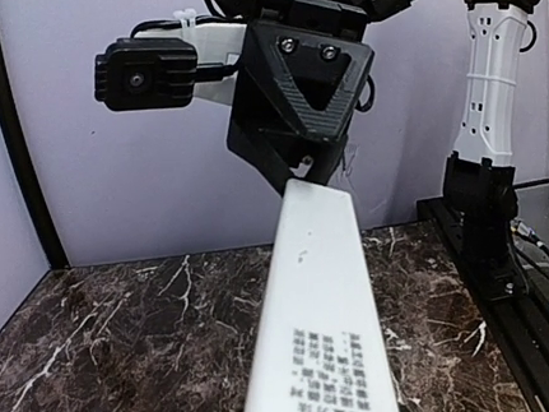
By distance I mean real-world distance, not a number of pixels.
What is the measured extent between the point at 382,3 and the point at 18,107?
0.73 meters

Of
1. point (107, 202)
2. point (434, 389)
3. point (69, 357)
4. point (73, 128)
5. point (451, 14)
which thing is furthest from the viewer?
point (107, 202)

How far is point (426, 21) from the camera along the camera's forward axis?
2.081ft

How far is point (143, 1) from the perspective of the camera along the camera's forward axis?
0.65 meters

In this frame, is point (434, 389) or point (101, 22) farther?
point (101, 22)

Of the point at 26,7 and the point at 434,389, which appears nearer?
the point at 434,389

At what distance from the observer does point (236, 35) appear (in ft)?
0.77

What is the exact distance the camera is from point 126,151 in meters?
0.76

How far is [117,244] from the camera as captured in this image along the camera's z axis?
83.5 centimetres

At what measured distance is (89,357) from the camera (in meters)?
0.52

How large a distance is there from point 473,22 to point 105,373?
611 mm

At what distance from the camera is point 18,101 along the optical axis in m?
0.73

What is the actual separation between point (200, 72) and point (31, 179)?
0.71 meters

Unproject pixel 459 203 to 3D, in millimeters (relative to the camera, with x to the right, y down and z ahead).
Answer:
(223, -2, 497)

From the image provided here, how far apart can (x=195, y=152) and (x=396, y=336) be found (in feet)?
1.51

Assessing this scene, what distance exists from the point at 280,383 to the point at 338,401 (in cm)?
1.2

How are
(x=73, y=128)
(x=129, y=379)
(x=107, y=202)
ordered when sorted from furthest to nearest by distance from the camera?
(x=107, y=202)
(x=73, y=128)
(x=129, y=379)

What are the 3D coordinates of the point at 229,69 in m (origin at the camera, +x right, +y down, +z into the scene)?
(-0.026, -0.076, 0.238)

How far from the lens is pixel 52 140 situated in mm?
761

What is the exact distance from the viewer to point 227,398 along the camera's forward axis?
42.7 cm

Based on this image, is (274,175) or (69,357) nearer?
(274,175)

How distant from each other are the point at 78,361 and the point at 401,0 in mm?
552

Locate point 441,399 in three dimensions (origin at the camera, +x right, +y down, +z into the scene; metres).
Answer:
(0.155, 0.185, 0.366)
